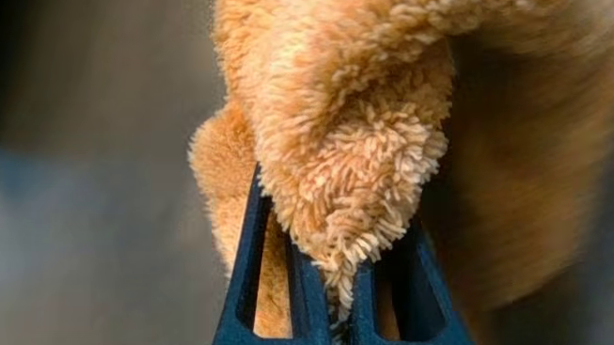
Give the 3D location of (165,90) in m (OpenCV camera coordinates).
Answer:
(-0.059, -0.034, 0.251)

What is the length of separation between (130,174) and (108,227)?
0.105 feet

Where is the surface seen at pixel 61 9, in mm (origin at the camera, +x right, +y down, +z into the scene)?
(-127, -84, 306)

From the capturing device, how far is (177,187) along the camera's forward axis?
24.8 cm

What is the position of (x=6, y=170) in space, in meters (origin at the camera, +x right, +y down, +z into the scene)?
(-0.186, -0.001, 0.363)

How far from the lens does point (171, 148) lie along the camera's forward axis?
0.817 feet

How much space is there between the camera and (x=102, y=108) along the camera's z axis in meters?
0.28

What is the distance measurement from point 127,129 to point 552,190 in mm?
195

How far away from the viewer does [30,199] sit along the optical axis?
33.9 cm

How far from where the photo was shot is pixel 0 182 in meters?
0.37

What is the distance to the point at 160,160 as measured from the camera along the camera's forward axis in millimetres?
255

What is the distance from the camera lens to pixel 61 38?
30.7 cm

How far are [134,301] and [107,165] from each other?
0.07 metres

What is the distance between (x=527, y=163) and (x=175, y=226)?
158 millimetres

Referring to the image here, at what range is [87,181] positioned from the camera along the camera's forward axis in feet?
0.97

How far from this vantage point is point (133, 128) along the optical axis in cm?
26.8
